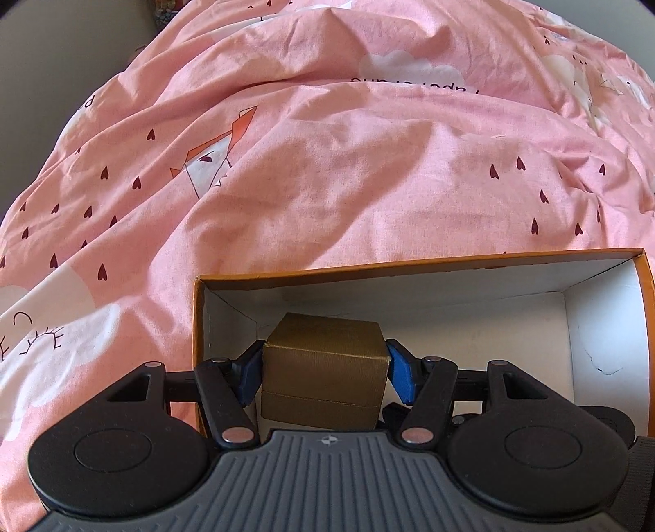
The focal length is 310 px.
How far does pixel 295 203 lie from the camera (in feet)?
0.81

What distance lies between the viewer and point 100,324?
19.4 cm

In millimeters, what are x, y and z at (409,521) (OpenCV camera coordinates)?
(14, 42, 38)

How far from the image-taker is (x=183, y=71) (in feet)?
0.98

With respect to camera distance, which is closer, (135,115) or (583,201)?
(583,201)

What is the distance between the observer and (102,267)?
8.73 inches

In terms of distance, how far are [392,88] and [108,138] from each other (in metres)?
0.34

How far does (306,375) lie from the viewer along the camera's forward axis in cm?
12.2

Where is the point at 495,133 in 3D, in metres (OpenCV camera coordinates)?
(0.191, -0.161, 0.286)

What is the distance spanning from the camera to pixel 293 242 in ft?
0.79

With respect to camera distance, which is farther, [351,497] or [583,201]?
[583,201]

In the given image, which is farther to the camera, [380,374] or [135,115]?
[135,115]

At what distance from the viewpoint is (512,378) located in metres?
0.08

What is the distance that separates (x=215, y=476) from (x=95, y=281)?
0.26m

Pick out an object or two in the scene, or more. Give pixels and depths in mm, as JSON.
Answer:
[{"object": "pink duvet", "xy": [328, 143], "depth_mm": 245}, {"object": "orange cardboard box", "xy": [409, 264], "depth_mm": 130}, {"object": "small gold box", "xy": [324, 368], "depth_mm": 121}]

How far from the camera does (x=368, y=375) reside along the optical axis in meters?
0.12

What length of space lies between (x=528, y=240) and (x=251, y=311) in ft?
0.77

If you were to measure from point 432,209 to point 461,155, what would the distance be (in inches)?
2.62
